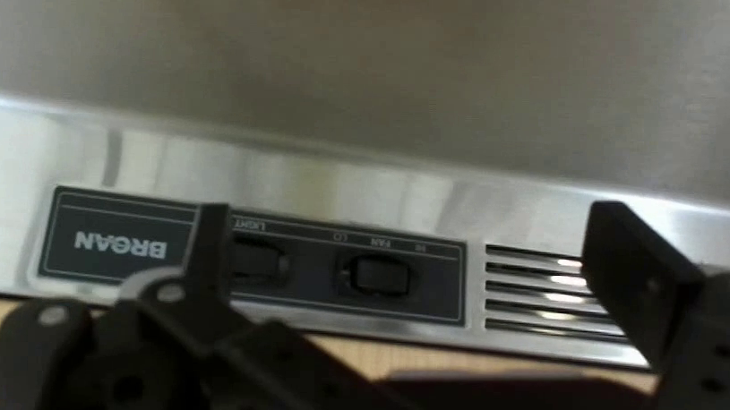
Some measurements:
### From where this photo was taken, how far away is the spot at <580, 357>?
24.7 centimeters.

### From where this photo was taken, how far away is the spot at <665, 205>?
26.9 centimeters.

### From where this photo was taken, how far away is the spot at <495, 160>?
24.5 centimeters.

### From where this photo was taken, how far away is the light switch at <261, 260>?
22.1 centimeters.

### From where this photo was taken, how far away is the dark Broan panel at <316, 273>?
22.6 centimeters.

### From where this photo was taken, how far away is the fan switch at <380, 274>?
22.9 centimeters.

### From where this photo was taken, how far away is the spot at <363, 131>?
22.8 centimeters.

